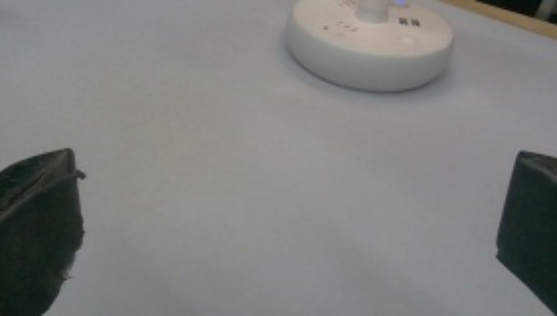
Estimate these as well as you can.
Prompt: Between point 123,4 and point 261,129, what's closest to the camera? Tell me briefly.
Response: point 261,129

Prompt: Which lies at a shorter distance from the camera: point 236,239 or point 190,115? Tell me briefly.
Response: Pretty sure it's point 236,239.

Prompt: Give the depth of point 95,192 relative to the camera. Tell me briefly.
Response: About 201 mm.

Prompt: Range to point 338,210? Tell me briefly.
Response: The camera is 210 mm from point 338,210.

